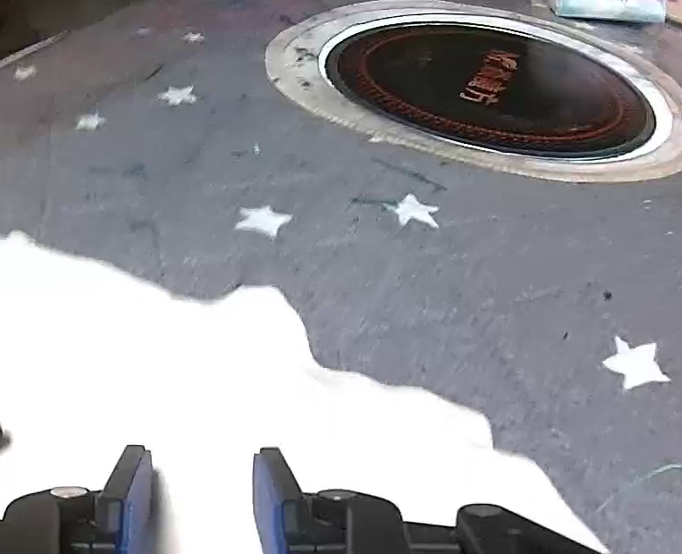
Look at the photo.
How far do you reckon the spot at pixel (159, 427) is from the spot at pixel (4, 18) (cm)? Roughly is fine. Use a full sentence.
The distance separating the spot at pixel (159, 427) and the spot at pixel (4, 18) is roughly 225 cm.
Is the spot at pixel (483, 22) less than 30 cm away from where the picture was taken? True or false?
false
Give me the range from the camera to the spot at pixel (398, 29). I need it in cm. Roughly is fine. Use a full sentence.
The spot at pixel (398, 29) lies at roughly 51 cm from the camera.
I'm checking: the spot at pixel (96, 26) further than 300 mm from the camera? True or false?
true
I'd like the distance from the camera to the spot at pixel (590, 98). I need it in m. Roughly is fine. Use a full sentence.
The distance from the camera to the spot at pixel (590, 98) is 0.44 m.
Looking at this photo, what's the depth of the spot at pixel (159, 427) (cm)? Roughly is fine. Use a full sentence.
From where the picture was taken, the spot at pixel (159, 427) is about 17 cm away.
